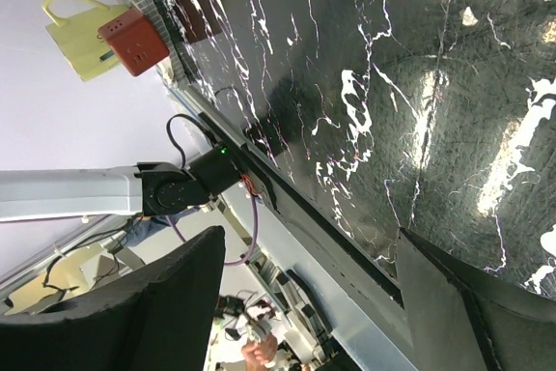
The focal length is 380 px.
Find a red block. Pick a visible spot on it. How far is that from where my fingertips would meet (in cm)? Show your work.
Where the fingertips would meet: at (307, 234), depth ≈ 14.9 cm
Red block: at (130, 35), depth ≈ 45.6 cm
Ahead = object depth - fingertip depth = 45.6 - 14.9 = 30.7 cm
Right of the fingertips ≈ -21.8 cm
Down from the fingertips ≈ -20.1 cm
Straight-line distance = √(ahead² + right² + down²) = √(30.7² + (-21.8)² + (-20.1)²) = 42.7 cm
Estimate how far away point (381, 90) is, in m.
0.195
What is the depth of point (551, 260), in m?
0.166
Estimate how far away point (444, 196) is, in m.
0.205
